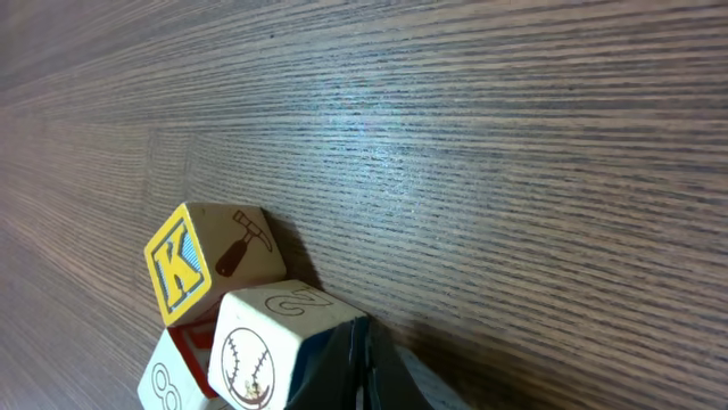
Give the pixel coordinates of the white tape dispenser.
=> White tape dispenser not visible
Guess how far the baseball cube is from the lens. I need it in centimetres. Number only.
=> 9.0
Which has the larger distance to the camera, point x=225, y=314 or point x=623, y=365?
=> point x=225, y=314
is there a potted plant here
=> Nope
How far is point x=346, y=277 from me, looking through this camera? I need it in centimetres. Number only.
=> 11.4
